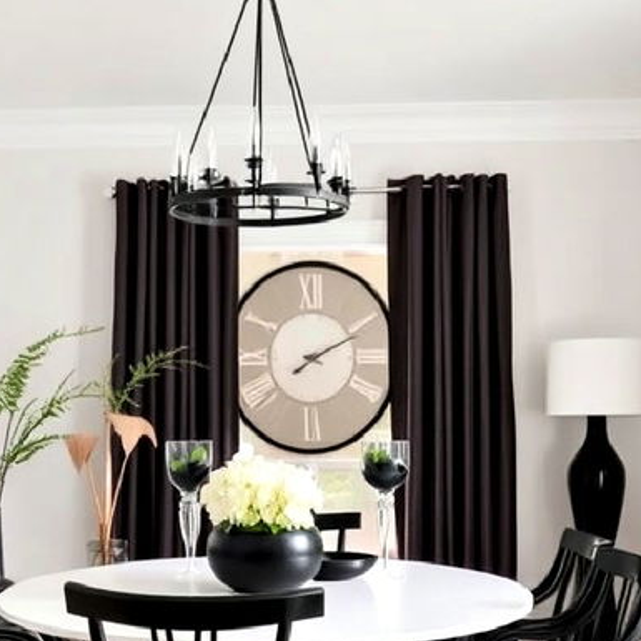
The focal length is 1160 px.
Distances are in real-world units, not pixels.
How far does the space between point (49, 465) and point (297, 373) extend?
1.46 m

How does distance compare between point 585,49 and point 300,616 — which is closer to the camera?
point 300,616

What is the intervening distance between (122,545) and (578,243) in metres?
2.64

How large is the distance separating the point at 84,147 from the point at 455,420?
228 centimetres

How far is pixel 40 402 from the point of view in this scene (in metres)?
5.71

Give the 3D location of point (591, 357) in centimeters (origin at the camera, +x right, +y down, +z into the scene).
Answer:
(119, 17, 514)

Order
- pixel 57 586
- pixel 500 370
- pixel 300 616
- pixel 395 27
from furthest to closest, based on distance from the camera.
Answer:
pixel 500 370
pixel 395 27
pixel 57 586
pixel 300 616

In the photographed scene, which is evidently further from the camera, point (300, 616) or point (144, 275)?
point (144, 275)

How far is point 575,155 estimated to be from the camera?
5.81 metres

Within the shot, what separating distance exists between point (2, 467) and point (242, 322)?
1605 millimetres

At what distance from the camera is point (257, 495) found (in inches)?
110

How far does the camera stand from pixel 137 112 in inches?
224

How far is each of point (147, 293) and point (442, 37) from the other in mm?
1898

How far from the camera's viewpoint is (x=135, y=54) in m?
4.83

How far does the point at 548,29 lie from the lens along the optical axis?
4663 mm

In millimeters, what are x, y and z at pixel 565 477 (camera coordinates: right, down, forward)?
(1194, 767, 5667)

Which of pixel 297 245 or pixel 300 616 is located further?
pixel 297 245

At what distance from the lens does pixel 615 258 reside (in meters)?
5.76

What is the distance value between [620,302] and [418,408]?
1120mm

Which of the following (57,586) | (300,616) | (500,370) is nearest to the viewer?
(300,616)

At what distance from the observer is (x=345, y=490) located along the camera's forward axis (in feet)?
22.1

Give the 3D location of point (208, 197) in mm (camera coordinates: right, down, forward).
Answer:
(-303, -331, 3150)

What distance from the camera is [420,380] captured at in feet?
18.4
